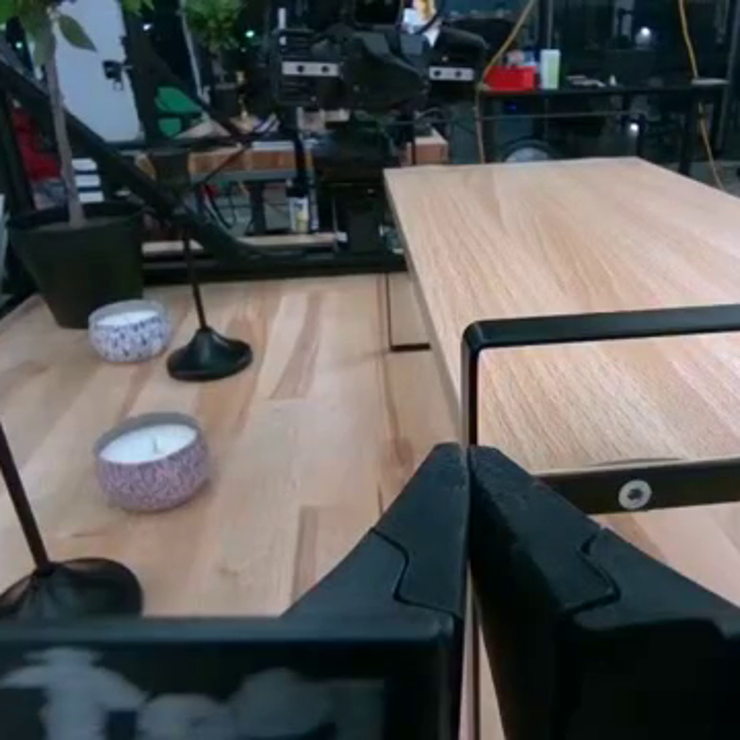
- With a dark bar growing down from the image's top, would the blue-patterned cup near (126, 325) stay uncovered longer than the low round cup near (144, 486)?
= no
- If this photo were mirrored left to right, would the low round cup near (144, 486) end up on the left half?
= no
